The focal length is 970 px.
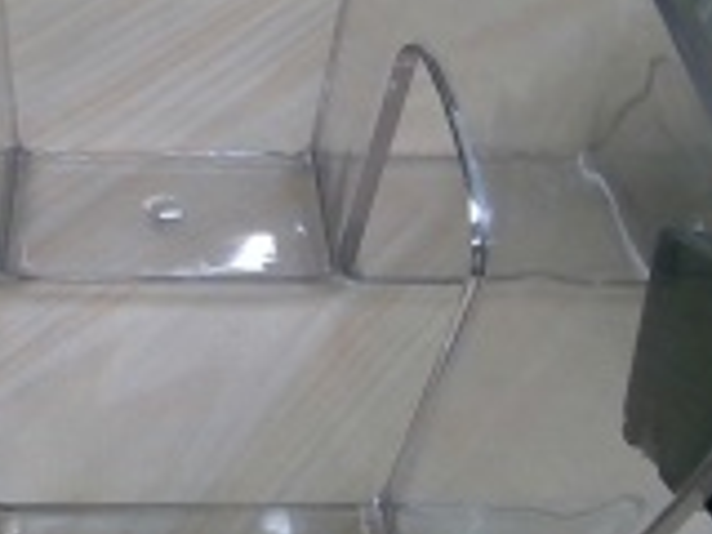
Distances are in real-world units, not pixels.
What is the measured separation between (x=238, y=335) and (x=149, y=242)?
0.03 m

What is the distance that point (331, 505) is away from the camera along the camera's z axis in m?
0.20

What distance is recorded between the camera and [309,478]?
0.20 metres

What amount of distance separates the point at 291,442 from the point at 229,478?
0.02m

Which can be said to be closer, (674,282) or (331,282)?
(674,282)

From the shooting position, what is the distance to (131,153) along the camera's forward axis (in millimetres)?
246

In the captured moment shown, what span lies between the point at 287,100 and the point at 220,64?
0.02 meters

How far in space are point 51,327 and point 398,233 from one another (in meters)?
0.09

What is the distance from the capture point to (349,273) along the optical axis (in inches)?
9.20

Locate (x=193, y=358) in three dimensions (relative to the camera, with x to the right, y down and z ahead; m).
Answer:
(-0.036, 0.020, 0.211)

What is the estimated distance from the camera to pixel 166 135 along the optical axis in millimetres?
252

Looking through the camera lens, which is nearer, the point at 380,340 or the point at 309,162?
the point at 380,340

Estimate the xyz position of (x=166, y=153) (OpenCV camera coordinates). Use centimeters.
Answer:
(-5.0, -3.0, 24.8)

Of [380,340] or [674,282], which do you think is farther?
[380,340]

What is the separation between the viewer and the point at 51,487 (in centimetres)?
18.7

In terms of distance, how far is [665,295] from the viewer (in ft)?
0.31

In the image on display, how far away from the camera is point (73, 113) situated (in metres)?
0.25

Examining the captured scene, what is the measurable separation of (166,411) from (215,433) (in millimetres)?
11

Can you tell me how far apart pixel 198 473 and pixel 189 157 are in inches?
3.50

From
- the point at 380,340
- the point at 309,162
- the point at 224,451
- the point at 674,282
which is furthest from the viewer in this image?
the point at 309,162

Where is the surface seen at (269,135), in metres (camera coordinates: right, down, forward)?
(-0.024, -0.035, 0.259)

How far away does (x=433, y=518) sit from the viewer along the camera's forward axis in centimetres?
18.0

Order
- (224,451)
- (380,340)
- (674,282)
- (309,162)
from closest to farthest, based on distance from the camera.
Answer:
(674,282)
(224,451)
(380,340)
(309,162)
